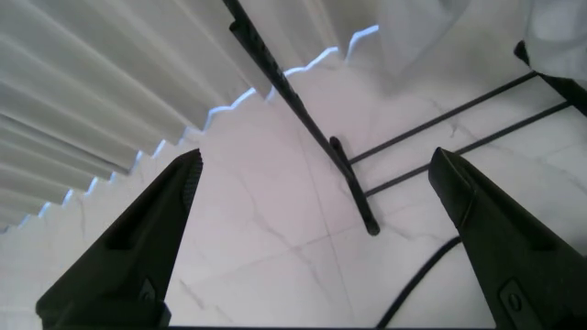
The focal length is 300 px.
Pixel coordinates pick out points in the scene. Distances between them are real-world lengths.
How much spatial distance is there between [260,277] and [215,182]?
1.607 ft

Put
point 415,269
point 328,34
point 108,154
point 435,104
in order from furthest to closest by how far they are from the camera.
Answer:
1. point 108,154
2. point 328,34
3. point 435,104
4. point 415,269

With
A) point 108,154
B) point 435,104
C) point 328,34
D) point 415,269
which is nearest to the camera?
point 415,269

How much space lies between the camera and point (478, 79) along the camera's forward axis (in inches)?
40.97

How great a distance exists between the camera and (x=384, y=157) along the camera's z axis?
1.068 meters

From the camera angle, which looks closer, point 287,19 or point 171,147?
point 287,19

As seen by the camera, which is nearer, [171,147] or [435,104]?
[435,104]

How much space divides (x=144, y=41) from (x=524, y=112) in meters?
1.341

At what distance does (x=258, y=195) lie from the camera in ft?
4.071

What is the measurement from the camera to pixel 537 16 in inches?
21.97

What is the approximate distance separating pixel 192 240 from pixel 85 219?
0.785 m

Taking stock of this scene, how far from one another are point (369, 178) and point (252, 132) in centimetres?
60.1

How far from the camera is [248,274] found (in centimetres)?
111.5

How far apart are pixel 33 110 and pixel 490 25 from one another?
71.57 inches

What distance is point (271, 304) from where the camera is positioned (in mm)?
1027

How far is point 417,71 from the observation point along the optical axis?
1153 mm

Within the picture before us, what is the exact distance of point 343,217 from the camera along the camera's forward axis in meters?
1.052

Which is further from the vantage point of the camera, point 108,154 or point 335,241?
point 108,154

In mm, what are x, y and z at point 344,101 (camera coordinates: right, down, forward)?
(227, -273, 1243)

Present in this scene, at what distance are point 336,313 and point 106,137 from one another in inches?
50.29

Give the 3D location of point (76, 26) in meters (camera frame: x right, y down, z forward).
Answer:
(-0.710, -0.468, 0.981)

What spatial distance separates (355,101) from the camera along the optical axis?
4.006ft

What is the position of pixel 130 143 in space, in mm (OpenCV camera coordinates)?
(-794, -115, 1478)
